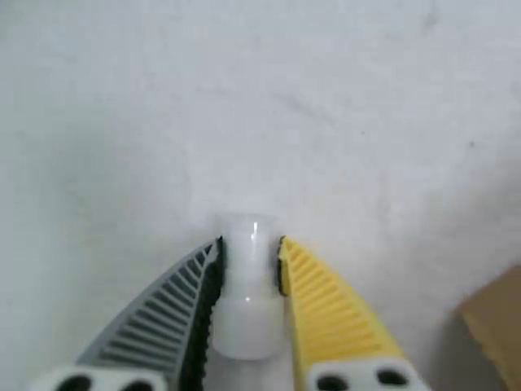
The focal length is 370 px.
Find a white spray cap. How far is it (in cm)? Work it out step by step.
Position in the image: (246, 305)
Edge pixels: (248, 213), (248, 360)
Size in pixels = 360 - 213 = 147 px
True size ~ 4.7 cm
Depth = focal length * true size / size in pixels = 370 * 4.7 / 147 = 11.8 cm
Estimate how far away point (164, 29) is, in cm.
14.2
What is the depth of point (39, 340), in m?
0.16
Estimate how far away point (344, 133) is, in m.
0.13
